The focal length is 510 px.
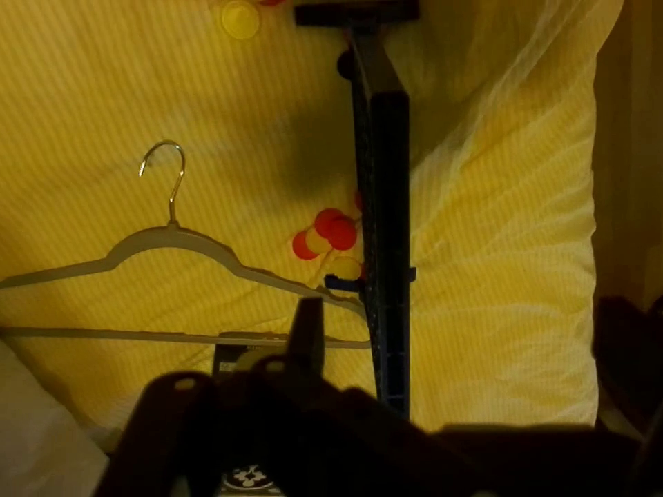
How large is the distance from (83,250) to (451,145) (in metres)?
0.352

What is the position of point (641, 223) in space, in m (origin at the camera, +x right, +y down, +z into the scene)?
(0.982, -0.078, 1.540)

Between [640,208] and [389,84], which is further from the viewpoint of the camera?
[640,208]

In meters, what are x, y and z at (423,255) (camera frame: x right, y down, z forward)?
(0.096, 0.008, 0.518)

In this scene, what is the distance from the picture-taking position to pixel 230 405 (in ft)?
0.367

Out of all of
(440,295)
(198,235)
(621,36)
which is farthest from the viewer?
(621,36)

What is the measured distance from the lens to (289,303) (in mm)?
547

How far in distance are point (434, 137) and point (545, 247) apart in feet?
0.665

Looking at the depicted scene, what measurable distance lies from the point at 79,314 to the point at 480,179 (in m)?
0.421

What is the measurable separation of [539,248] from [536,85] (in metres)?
0.176

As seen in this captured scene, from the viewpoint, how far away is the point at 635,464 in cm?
7.8

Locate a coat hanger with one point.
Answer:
(173, 238)

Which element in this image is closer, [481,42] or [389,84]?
[389,84]

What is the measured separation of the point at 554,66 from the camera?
44.1 centimetres

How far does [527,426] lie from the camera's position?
684 millimetres

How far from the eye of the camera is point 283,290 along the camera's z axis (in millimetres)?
538

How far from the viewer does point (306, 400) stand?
3.96 inches

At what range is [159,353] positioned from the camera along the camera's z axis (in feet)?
1.854
